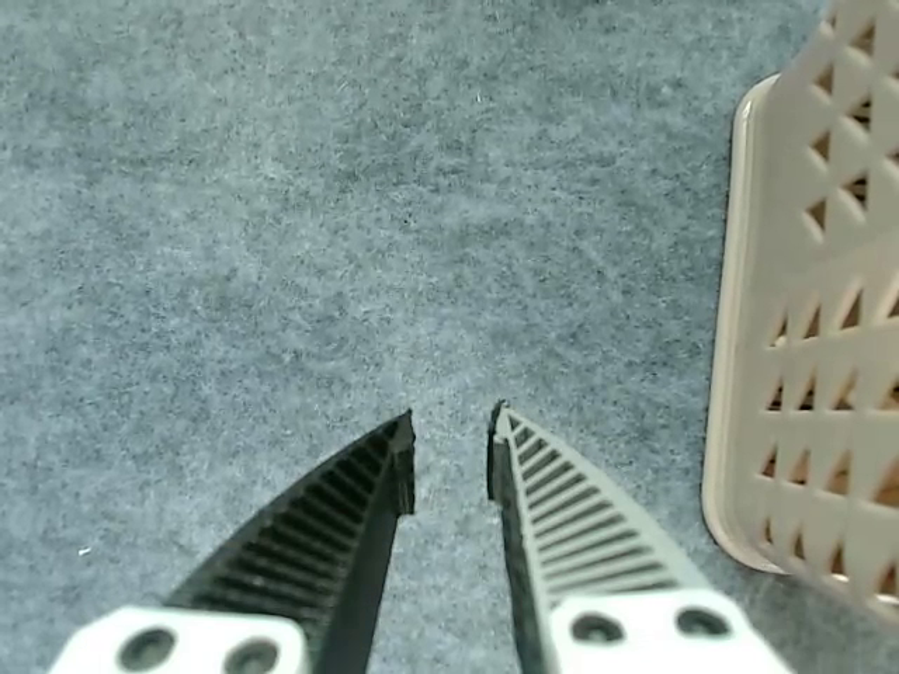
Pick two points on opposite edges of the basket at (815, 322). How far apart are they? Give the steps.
Actual size ≈ 12.0 cm
Edge pixels: (800, 54), (800, 575)
Apparent size = 575 − 54 = 521 px
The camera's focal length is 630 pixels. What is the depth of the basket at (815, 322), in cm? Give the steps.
Distance from the camera = focal length × actual size ÷ apparent size = 630 × 12.0 ÷ 521 = 14.5 cm
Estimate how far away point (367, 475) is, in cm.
11.3
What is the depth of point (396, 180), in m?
0.20
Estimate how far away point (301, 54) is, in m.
0.20
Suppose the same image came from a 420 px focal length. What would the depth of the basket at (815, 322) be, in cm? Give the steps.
Distance from the camera = focal length × actual size ÷ apparent size = 420 × 12.0 ÷ 521 = 9.7 cm
